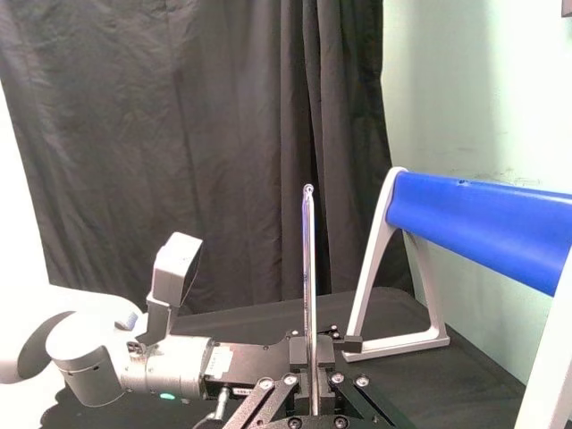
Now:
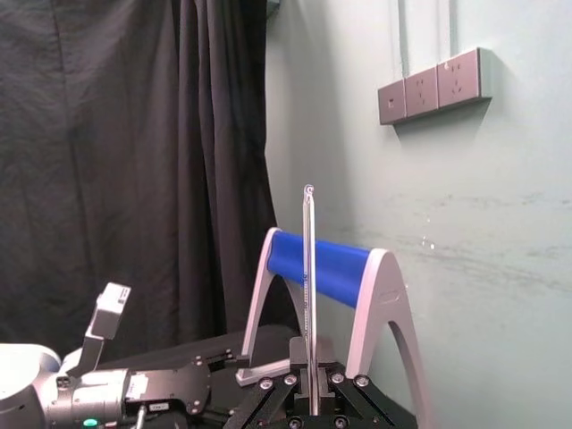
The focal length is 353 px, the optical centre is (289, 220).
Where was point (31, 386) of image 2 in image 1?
[104, 347]
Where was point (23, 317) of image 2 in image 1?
[146, 257]
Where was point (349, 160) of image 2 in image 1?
[497, 81]
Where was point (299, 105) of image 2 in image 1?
[427, 17]
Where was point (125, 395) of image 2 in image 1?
[204, 371]
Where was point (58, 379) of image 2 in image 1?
[129, 344]
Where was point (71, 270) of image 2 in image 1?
[182, 215]
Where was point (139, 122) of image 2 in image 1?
[241, 58]
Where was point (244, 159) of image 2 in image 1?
[355, 91]
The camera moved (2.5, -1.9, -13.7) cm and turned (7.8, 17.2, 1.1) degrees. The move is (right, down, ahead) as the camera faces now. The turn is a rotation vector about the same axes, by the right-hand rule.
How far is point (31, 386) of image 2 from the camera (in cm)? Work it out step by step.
In image 1: (104, 347)
Lens distortion: small
Corrected for the turn = (104, 347) rotated by (-7.8, -17.2, -1.1) degrees = (-81, 454)
Parallax in x = -81 - 31 = -112 px
Pixels from centre = -81 - 289 = -370 px
Depth = (focal length * move right - pixels from centre * move ahead) / parallax = (353 * 2.5 - (-370) * (-13.7)) / (-112) = (882.5 - 5069) / (-112) = -4186.5 / (-112) = 37.4 cm
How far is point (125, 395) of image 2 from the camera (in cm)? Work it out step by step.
In image 1: (204, 371)
Lens distortion: small
Corrected for the turn = (204, 371) rotated by (-7.8, -17.2, -1.1) degrees = (71, 461)
Parallax in y = 461 - 395 = 66 px
Pixels from centre = 461 - 220 = 241 px
Depth = (focal length * move down - pixels from centre * move ahead) / parallax = (353 * (-1.9) - 241 * (-13.7)) / 66 = (-670.7 - (-3301.7)) / 66 = 2631 / 66 = 39.9 cm
